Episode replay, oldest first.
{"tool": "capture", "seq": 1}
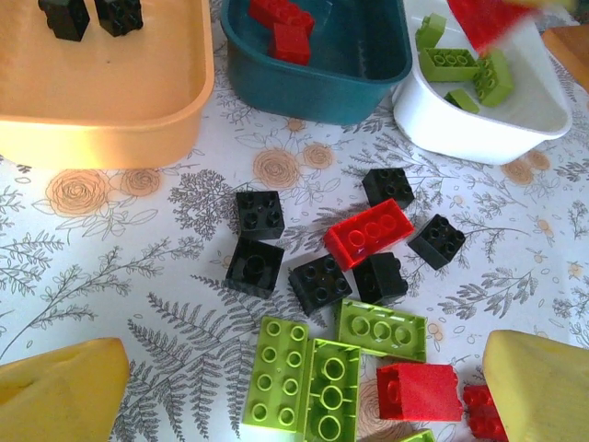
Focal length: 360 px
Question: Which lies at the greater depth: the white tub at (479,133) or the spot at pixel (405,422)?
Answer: The white tub at (479,133)

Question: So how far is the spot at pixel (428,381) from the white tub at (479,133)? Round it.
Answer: 8 inches

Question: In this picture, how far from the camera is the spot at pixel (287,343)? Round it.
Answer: 9 inches

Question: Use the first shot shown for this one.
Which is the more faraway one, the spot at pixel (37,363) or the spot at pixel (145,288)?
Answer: The spot at pixel (145,288)

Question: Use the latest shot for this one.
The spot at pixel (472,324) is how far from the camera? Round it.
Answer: 11 inches

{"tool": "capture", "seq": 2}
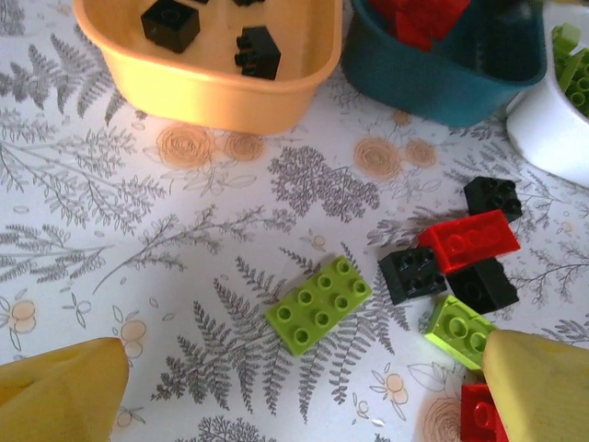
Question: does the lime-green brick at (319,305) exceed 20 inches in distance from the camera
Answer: No

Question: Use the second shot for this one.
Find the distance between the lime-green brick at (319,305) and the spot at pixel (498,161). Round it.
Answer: 9 inches

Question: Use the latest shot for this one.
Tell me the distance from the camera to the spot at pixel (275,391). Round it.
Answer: 8 inches

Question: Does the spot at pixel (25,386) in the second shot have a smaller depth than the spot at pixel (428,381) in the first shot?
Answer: Yes

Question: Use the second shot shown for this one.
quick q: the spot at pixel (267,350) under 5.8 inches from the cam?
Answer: No

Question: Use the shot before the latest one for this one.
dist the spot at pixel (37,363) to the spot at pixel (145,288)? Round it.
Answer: 6 inches

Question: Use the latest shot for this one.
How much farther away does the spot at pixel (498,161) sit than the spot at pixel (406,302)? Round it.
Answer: 3 inches

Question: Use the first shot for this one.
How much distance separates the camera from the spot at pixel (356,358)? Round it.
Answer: 9 inches

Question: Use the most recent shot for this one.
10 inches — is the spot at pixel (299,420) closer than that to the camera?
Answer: Yes

